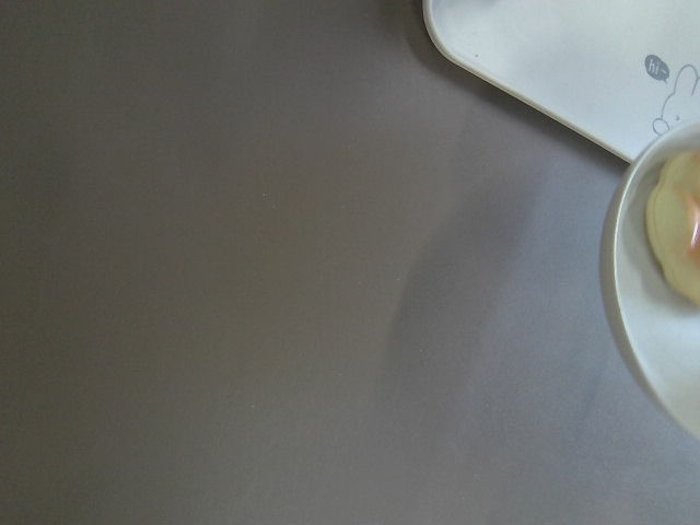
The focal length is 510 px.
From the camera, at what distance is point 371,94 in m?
0.31

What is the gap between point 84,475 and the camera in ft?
0.90

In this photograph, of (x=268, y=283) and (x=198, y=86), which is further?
(x=268, y=283)

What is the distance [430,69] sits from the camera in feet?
1.05

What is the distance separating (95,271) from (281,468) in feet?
0.53

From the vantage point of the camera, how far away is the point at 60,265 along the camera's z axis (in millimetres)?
256

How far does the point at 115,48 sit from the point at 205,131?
0.06 metres

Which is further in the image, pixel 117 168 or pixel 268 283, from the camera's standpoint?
pixel 268 283

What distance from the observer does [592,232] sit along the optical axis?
387 millimetres

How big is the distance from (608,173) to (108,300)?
355mm

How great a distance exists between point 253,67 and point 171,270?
120mm

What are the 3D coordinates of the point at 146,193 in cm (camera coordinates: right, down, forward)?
(-10.7, -3.8, 26.7)

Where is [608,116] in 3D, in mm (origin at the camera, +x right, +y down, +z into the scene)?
(191, -110, 376)

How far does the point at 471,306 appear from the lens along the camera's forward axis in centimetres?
35.4

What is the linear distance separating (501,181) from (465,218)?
0.125 ft

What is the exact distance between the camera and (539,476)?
1.311 feet

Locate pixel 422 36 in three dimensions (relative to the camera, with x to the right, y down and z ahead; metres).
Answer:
(0.045, -0.142, 0.314)

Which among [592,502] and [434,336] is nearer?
[434,336]

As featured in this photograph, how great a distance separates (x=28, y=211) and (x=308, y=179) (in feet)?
0.47

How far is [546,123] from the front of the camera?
0.36 metres

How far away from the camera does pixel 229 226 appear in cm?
28.5

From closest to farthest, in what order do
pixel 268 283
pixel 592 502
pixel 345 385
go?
pixel 268 283, pixel 345 385, pixel 592 502

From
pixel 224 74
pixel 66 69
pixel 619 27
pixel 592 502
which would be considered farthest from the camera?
pixel 592 502
